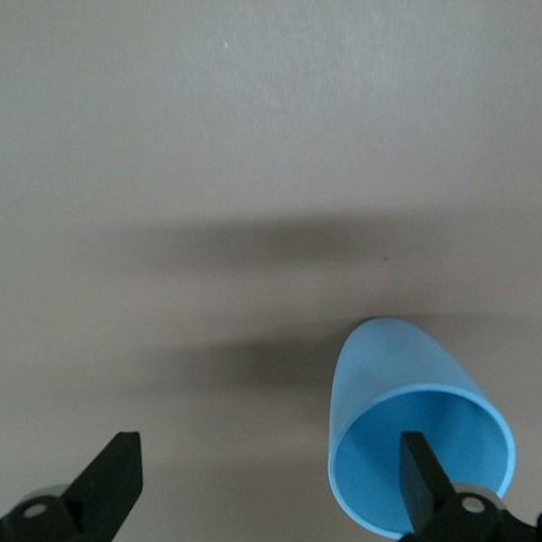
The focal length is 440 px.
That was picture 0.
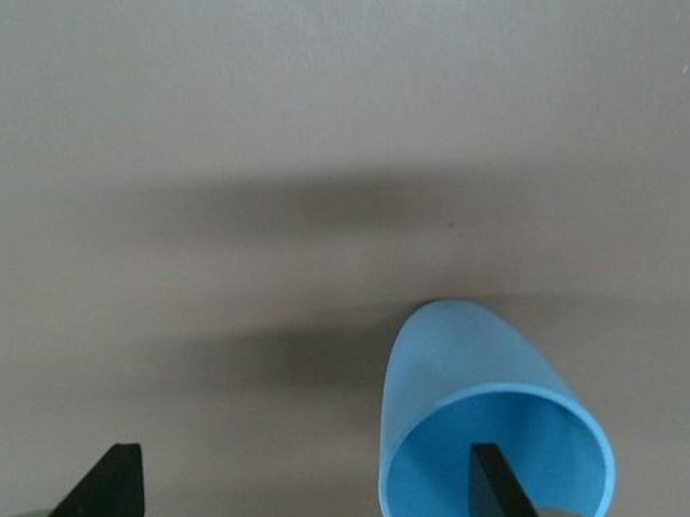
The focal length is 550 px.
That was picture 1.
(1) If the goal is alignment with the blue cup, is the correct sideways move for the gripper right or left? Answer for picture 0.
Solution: right
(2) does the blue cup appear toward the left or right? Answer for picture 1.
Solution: right
